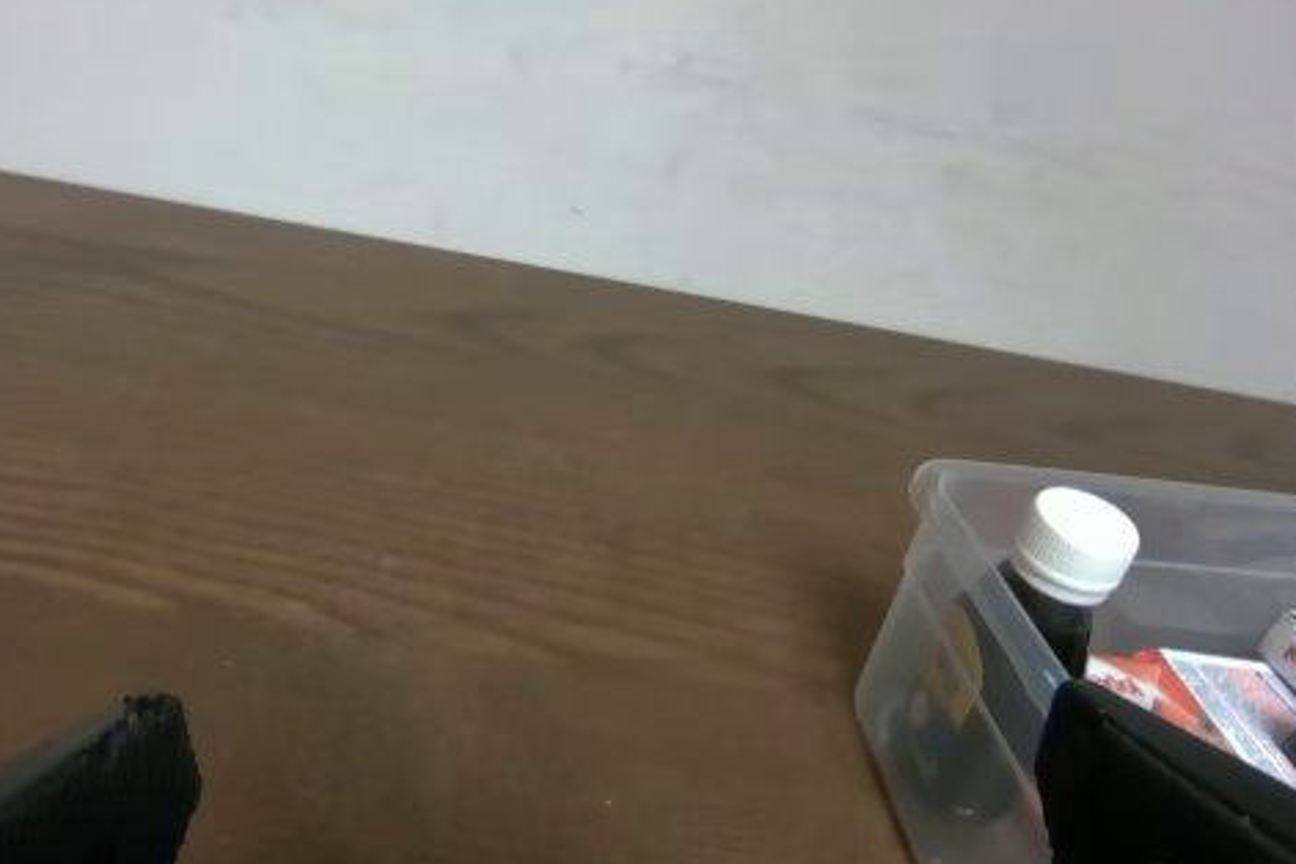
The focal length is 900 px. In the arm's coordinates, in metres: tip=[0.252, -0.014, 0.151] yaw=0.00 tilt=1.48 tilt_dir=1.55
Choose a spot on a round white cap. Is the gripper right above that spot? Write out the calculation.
Round white cap: pixel (1074, 548)
Going straight down, the gripper lands: below the picture
Offset right in the picture ≈ 0.149 m
Offset up in the picture ≈ 0.130 m
Picture right, in the arm's axes = (cos(yaw), sin(yaw)) = (cos(0.00), sin(0.00)) = (1.000, 0.000)
Picture up, in the arm's axes = (-sin(yaw), cos(yaw)) = (0.000, 1.000)
Move = offset right × picture right + offset up × picture up = 0.149 × (1.000, 0.000) + 0.130 × (0.000, 1.000) = (0.149, 0.130) m
Goal = tip + move = (0.252, -0.014) + (0.149, 0.130) = (0.401, 0.116) m
Distance to move = √(0.149² + 0.130²) = 0.198 m
Lined up (within 0.02 m)? 0.198 ≥ 0.02, so no
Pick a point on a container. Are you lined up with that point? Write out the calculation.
Container: pixel (1253, 554)
Going straight down, the gripper lands: below the picture
Offset right in the picture ≈ 0.278 m
Offset up in the picture ≈ 0.201 m
Picture right, in the arm's axes = (cos(yaw), sin(yaw)) = (cos(0.00), sin(0.00)) = (1.000, 0.000)
Picture up, in the arm's axes = (-sin(yaw), cos(yaw)) = (0.000, 1.000)
Move = offset right × picture right + offset up × picture up = 0.278 × (1.000, 0.000) + 0.201 × (0.000, 1.000) = (0.278, 0.201) m
Goal = tip + move = (0.252, -0.014) + (0.278, 0.201) = (0.530, 0.187) m
Distance to move = √(0.278² + 0.201²) = 0.343 m
Lined up (within 0.02 m)? 0.343 ≥ 0.02, so no
